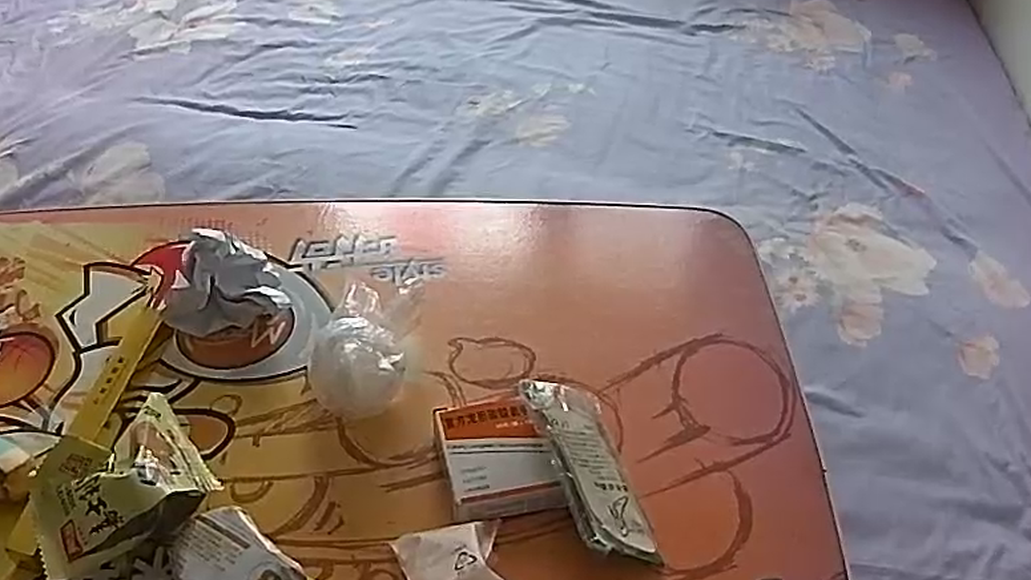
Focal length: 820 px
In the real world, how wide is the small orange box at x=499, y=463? 4 centimetres
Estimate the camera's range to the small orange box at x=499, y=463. 34 centimetres
